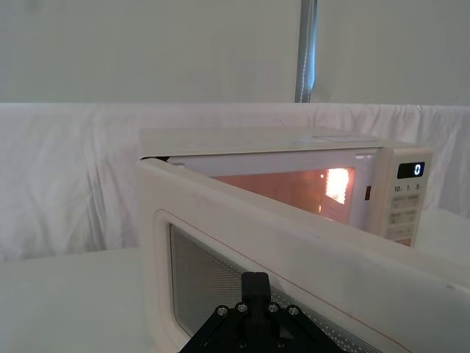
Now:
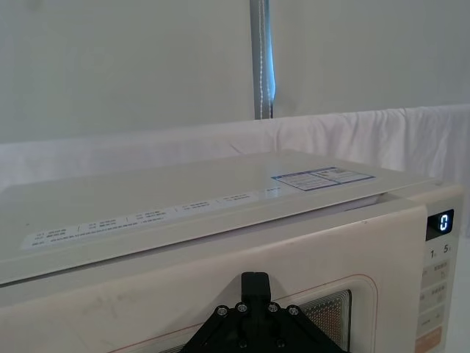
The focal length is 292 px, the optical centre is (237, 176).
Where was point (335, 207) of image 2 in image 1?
[351, 149]
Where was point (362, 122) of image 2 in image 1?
[383, 113]
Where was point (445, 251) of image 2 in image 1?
[417, 188]
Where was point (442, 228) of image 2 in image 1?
[416, 173]
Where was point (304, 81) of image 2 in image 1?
[339, 76]
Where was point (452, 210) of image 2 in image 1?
[423, 162]
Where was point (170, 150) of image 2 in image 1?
[235, 118]
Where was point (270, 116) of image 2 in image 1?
[308, 101]
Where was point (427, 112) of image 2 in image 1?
[441, 110]
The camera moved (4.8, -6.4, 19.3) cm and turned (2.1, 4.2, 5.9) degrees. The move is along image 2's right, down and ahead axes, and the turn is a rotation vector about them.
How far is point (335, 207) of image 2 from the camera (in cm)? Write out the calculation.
Match in image 1: (351, 149)
Lens distortion: small
Corrected for the turn = (351, 149) rotated by (-2.1, -4.2, -5.9) degrees = (324, 150)
Disparity in y = 150 - 207 = -57 px
Pixels from centre = 150 - 176 = -26 px
Depth = (focal length * move down - pixels from centre * move ahead) / disparity = (292 * (-6.4) - (-26) * 19.3) / (-57) = (-1868.8 - (-501.8)) / (-57) = -1367 / (-57) = 24.0 cm
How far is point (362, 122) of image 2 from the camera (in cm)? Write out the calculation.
Match in image 1: (383, 113)
Lens distortion: small
Corrected for the turn = (383, 113) rotated by (-2.1, -4.2, -5.9) degrees = (350, 113)
Disparity in x = 350 - 362 = -12 px
Pixels from centre = 350 - 237 = 113 px
Depth = (focal length * move right - pixels from centre * move ahead) / disparity = (292 * 4.8 - 113 * 19.3) / (-12) = (1401.6 - 2180.9) / (-12) = -779.3 / (-12) = 64.9 cm
